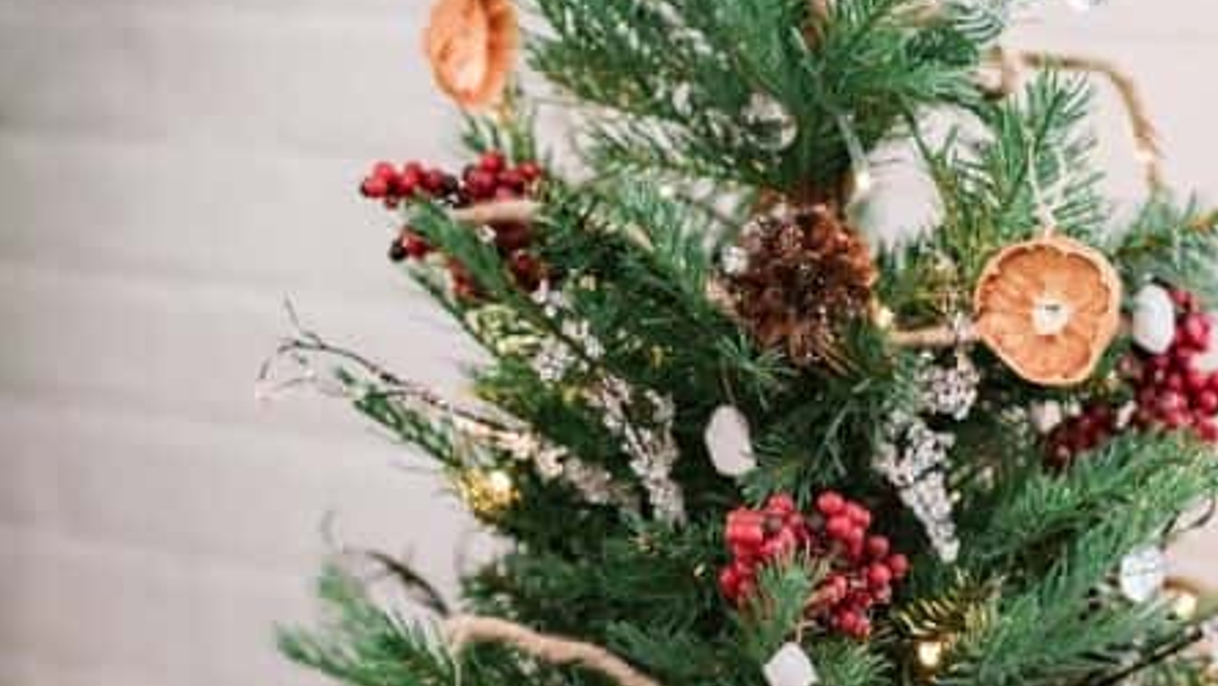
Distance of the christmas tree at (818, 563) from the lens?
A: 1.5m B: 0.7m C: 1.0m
A
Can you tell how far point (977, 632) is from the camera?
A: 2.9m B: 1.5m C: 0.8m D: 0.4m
B
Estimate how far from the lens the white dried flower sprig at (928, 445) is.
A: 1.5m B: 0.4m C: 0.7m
A
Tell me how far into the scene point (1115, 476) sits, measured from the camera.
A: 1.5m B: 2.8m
A
